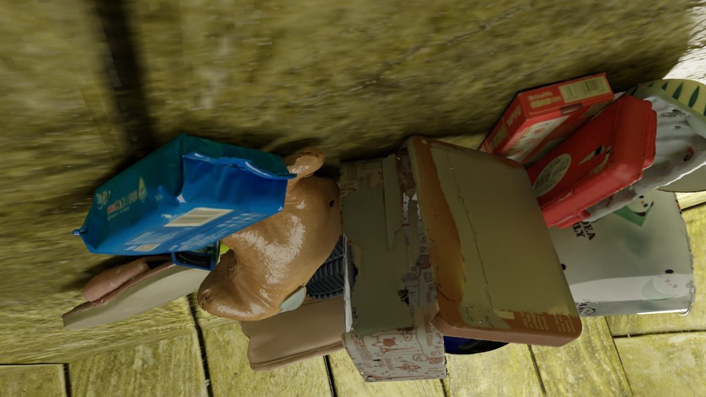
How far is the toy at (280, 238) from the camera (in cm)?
47.6
